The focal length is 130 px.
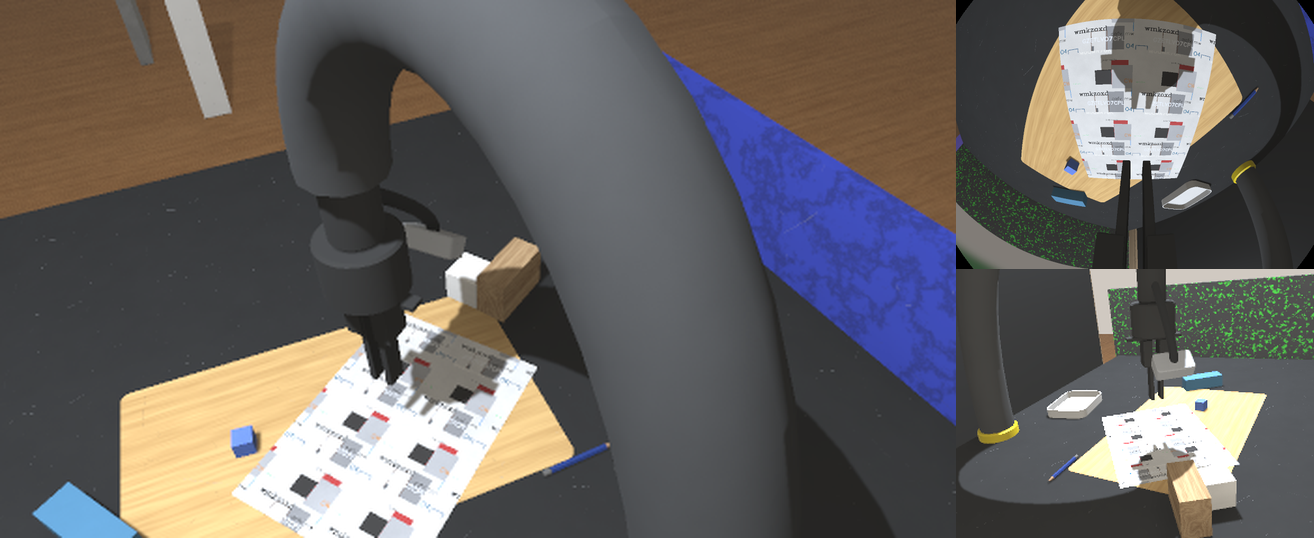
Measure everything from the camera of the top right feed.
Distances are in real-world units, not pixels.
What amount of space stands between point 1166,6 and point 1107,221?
699mm

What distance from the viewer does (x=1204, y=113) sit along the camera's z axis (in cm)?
19.1

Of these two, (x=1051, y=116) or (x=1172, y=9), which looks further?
(x=1051, y=116)

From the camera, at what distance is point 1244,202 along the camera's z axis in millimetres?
323

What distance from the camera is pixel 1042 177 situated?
299 mm

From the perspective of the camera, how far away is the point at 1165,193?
33.6cm

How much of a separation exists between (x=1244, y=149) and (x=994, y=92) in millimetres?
589

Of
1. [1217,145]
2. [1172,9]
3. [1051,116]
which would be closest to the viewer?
[1172,9]

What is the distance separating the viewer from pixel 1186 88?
16.7cm

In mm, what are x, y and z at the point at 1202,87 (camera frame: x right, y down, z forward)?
(98, -69, 165)

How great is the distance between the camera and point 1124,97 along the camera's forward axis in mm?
176

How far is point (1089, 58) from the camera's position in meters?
0.141

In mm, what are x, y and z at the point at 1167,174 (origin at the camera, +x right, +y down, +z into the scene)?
(73, 91, 281)

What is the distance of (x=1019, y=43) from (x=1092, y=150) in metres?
0.233

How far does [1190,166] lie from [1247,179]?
195 millimetres

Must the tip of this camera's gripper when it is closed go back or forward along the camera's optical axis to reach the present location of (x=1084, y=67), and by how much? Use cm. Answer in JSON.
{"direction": "forward", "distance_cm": 2.0}

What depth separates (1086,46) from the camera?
0.131m

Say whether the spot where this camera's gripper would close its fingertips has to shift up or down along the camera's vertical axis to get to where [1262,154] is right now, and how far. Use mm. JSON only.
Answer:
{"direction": "down", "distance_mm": 29}

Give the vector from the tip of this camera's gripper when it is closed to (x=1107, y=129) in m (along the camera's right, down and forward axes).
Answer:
(-0.046, -0.042, 0.079)

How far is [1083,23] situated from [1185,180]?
37.3 centimetres

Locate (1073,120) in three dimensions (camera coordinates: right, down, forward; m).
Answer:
(-0.098, -0.023, 0.194)

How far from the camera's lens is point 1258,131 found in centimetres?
21.6

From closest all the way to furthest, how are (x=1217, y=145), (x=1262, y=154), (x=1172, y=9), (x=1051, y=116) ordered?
(x=1172, y=9), (x=1051, y=116), (x=1217, y=145), (x=1262, y=154)

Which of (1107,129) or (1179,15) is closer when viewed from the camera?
(1179,15)

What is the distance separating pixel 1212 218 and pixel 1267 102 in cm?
47.9

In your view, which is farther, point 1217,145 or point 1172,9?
point 1217,145

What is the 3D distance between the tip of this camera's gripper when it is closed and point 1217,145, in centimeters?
20.2
